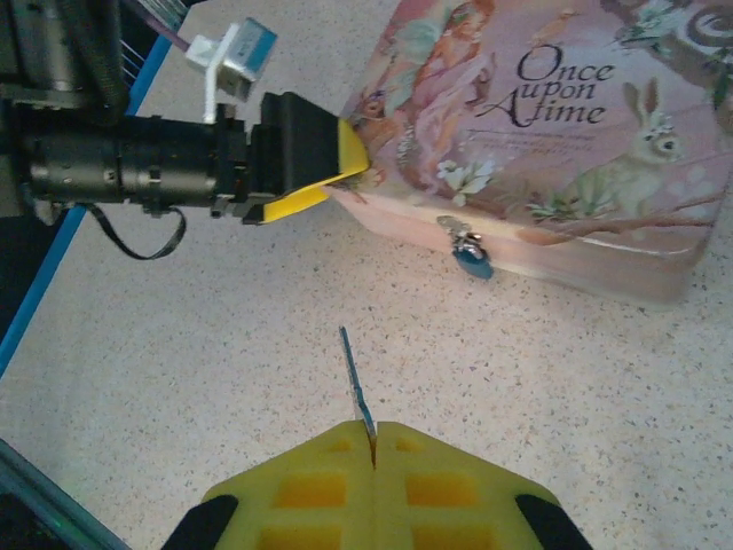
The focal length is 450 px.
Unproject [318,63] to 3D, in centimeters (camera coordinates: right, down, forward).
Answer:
(-5.7, -25.2, 52.0)

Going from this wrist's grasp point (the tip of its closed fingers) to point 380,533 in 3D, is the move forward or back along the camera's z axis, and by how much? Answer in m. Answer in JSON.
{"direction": "back", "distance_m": 0.037}

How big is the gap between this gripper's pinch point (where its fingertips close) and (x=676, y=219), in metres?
0.189

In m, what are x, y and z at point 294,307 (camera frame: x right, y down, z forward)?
(-0.066, 0.025, 0.402)

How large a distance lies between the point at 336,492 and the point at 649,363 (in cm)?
25.4

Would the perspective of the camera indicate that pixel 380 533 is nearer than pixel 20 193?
Yes

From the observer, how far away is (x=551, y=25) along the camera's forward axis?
0.276 m

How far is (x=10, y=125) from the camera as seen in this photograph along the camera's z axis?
0.229 m

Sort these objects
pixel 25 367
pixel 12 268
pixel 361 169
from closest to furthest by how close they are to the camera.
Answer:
pixel 361 169
pixel 25 367
pixel 12 268

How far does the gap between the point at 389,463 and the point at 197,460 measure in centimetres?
37.5

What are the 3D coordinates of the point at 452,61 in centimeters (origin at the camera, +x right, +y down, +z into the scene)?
(5.8, -14.8, 30.3)

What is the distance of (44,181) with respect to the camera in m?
0.247

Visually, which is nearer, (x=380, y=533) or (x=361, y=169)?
(x=380, y=533)

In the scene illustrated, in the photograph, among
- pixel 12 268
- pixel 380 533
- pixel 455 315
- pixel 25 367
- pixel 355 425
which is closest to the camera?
pixel 380 533

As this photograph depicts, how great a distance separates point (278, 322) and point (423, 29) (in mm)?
265

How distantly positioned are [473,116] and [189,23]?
65.8 cm

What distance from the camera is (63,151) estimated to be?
0.802 feet

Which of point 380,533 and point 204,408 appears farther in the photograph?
point 204,408

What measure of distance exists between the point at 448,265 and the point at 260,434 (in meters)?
0.206

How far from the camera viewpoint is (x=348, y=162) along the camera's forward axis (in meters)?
0.285

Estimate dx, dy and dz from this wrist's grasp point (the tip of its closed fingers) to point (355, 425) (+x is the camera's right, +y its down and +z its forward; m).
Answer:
(-0.004, -0.006, -0.004)

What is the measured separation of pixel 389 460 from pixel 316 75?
51.7cm

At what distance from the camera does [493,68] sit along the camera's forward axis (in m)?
0.285

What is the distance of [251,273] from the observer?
44.4cm

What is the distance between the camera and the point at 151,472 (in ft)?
1.345

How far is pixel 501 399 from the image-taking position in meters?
0.292

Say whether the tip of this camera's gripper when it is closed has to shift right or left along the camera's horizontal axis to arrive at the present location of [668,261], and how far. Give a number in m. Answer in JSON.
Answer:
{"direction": "right", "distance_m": 0.137}
